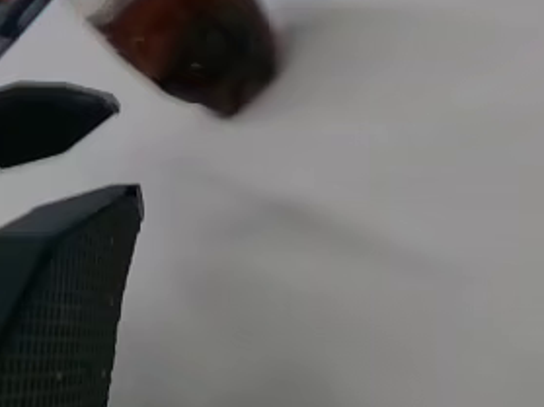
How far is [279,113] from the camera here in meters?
0.38

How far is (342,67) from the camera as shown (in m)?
0.37

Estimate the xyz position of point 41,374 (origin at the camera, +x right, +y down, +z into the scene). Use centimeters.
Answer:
(-2.1, 1.5, 7.3)

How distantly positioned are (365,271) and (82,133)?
0.367 ft

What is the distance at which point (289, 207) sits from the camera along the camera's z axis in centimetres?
33.5

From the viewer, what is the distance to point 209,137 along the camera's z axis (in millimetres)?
402

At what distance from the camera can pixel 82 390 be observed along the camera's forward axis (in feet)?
0.27

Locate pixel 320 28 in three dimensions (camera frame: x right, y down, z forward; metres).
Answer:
(0.026, -0.092, 0.395)

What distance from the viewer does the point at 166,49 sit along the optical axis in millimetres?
359

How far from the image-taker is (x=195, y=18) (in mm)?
357

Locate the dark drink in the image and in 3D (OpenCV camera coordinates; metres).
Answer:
(186,30), at (-0.040, -0.082, 0.358)

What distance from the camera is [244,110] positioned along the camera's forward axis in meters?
0.40
